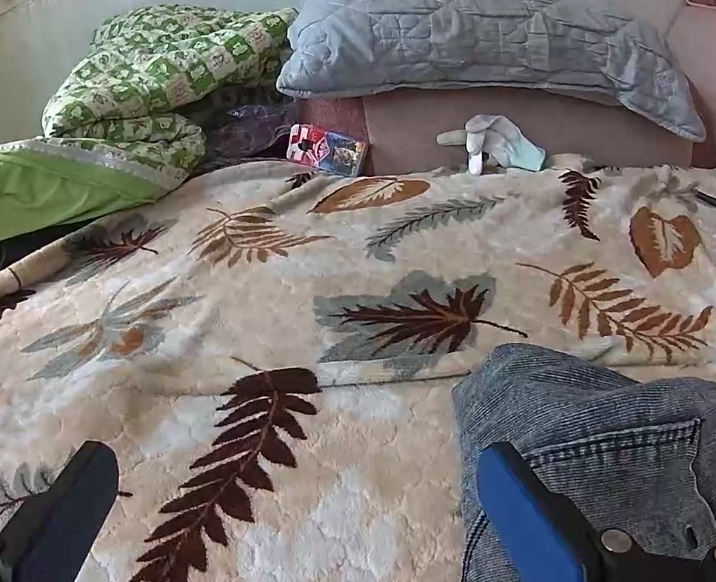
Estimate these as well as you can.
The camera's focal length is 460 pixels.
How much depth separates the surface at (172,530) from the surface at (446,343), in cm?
12.3
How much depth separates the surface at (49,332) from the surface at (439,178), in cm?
27.0
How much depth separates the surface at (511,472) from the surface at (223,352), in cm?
22.1
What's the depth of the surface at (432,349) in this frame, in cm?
30.9
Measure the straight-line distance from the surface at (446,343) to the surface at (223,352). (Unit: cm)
15.9
